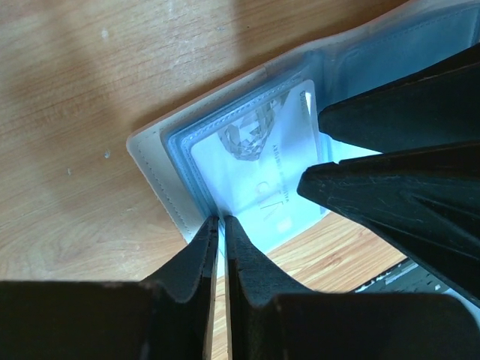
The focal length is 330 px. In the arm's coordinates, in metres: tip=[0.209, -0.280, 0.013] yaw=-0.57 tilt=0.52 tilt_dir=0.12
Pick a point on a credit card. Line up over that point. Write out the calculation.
Credit card: at (252, 161)
Spot straight below the gripper: (212, 209)
Error right in the picture ≈ 0.012 m
Error up in the picture ≈ 0.031 m
Picture right, in the arm's axes = (cos(yaw), sin(yaw)) = (cos(-0.57), sin(-0.57)) = (0.842, -0.540)
Picture up, in the arm's axes = (-sin(yaw), cos(yaw)) = (0.540, 0.842)
Move = error right · picture right + error up · picture up = 0.012 · (0.842, -0.540) + 0.031 · (0.540, 0.842) = (0.027, 0.020) m
Target = tip + move = (0.209, -0.280) + (0.027, 0.020) = (0.236, -0.260) m
Distance to move = √(0.027² + 0.020²) = 0.034 m
Already lined up (within 0.02 m)? 0.034 ≥ 0.02, so no
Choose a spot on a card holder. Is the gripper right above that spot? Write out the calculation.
Card holder: at (154, 169)
Spot straight below the gripper: (212, 209)
Error right in the picture ≈ -0.027 m
Error up in the picture ≈ 0.030 m
Picture right, in the arm's axes = (cos(yaw), sin(yaw)) = (cos(-0.57), sin(-0.57)) = (0.842, -0.540)
Picture up, in the arm's axes = (-sin(yaw), cos(yaw)) = (0.540, 0.842)
Move = error right · picture right + error up · picture up = -0.027 · (0.842, -0.540) + 0.030 · (0.540, 0.842) = (-0.007, 0.040) m
Target = tip + move = (0.209, -0.280) + (-0.007, 0.040) = (0.202, -0.240) m
Distance to move = √((-0.007)² + 0.040²) = 0.041 m
Lined up (within 0.02 m)? 0.041 ≥ 0.02, so no
